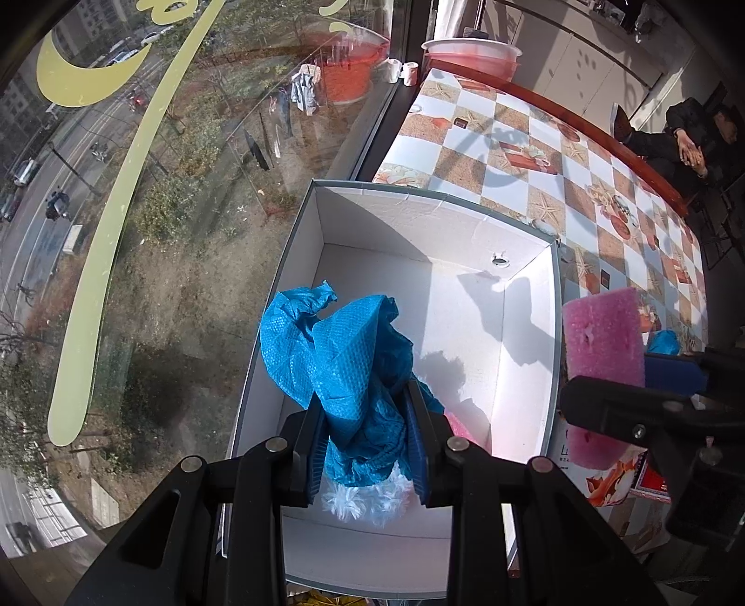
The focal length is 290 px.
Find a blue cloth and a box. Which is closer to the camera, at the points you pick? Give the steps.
Blue cloth: at (353, 358), depth ≈ 9.5 cm
Box: at (471, 278), depth ≈ 28.1 cm
Comparison: 9.5 < 28.1
Closer: blue cloth
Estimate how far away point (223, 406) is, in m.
0.809
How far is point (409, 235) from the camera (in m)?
0.254
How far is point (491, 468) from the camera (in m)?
0.065
